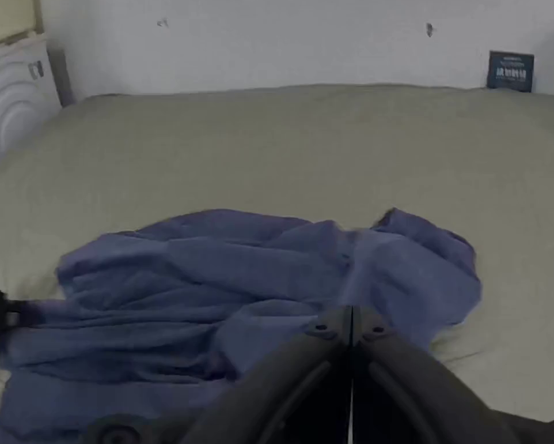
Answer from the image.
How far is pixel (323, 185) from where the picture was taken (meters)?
0.503m.
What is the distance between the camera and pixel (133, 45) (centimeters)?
Maybe 114.3cm.
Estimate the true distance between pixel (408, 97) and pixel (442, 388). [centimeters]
Somewhere around 90.8cm.
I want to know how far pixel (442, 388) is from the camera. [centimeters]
6.2cm, roughly.
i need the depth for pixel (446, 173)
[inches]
The depth is 18.9in.
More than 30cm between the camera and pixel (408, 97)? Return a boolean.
True
